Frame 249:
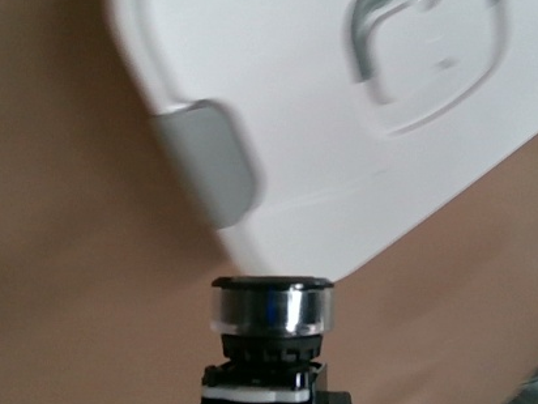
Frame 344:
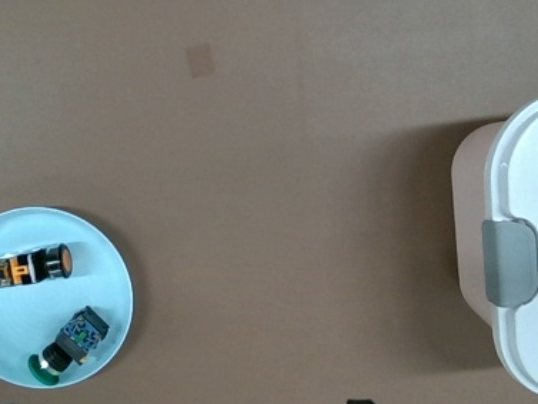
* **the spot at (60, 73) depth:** 52 cm
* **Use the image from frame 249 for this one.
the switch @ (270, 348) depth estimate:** 13 cm
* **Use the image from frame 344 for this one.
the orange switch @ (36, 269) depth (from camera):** 50 cm
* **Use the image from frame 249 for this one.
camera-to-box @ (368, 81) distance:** 29 cm
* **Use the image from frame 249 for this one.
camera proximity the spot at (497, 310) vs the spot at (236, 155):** the spot at (236, 155)
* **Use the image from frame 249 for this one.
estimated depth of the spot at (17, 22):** 33 cm
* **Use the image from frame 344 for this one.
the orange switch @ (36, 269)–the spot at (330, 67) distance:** 34 cm
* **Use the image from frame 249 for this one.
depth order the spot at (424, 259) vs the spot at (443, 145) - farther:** the spot at (424, 259)
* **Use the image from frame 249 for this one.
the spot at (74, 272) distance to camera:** 40 cm
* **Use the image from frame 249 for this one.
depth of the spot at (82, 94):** 36 cm
